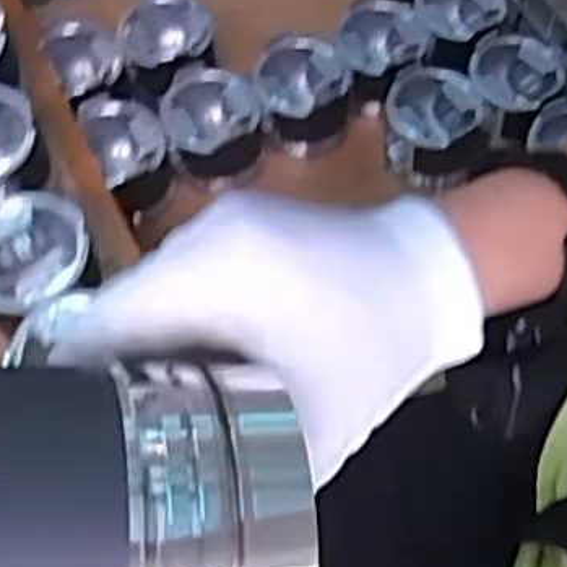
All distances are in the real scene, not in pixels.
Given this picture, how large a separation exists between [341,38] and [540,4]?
8.39 inches

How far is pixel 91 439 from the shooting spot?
25.7cm

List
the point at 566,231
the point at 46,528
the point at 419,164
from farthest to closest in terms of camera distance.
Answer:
the point at 419,164, the point at 566,231, the point at 46,528

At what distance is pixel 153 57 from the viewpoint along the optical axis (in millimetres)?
1013

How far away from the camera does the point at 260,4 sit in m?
1.222

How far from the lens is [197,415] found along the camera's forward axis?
0.266 m

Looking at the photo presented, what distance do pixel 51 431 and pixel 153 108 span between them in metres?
0.824

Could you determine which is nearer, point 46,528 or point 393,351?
point 46,528

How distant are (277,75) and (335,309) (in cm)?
77.5

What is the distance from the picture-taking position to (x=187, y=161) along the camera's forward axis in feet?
3.216

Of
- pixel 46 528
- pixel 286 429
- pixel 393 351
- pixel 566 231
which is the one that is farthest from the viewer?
pixel 566 231

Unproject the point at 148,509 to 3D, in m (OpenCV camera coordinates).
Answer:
(-0.033, 0.056, 0.256)

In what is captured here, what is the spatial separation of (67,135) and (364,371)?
70.1cm

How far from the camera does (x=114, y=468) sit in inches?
10.03

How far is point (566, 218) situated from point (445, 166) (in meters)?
0.637

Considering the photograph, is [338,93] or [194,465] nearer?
[194,465]

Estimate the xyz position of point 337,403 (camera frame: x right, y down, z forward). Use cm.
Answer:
(1.6, 3.5, 29.0)

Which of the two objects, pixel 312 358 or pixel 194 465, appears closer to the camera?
pixel 194 465

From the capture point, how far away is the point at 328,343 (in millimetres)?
291

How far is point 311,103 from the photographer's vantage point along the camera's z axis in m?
1.031

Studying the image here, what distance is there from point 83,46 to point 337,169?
0.289 m

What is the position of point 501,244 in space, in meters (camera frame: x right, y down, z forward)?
(0.073, -0.013, 0.325)

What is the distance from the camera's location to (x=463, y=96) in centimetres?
99.5
